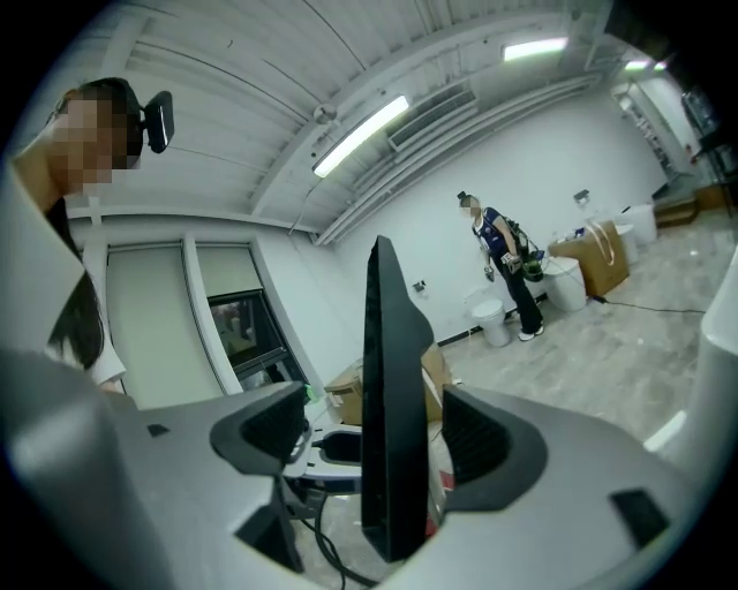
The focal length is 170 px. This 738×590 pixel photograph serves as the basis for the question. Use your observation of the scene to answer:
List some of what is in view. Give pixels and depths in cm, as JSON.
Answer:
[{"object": "flat black plastic nozzle", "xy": [392, 345], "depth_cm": 10.4}]

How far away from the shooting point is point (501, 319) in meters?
1.564

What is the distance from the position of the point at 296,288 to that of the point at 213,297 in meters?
0.961

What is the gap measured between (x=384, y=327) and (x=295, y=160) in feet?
6.548

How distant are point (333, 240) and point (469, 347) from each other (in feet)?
9.266

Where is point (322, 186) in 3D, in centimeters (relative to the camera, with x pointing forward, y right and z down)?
(211.7, -66.6, -154.7)

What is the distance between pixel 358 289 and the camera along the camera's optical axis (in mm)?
3062

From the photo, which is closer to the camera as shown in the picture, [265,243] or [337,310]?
[265,243]

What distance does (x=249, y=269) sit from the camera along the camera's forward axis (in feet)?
6.203

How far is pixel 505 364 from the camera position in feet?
4.269

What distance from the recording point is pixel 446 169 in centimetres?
210.7

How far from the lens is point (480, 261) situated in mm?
2131

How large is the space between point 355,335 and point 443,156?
3015 mm

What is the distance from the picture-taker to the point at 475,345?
1.964 m

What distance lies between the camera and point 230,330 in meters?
1.526

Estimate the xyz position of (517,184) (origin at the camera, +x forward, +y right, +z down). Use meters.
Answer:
(1.703, 2.000, -1.545)

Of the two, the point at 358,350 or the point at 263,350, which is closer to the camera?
the point at 263,350

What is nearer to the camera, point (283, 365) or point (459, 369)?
point (459, 369)
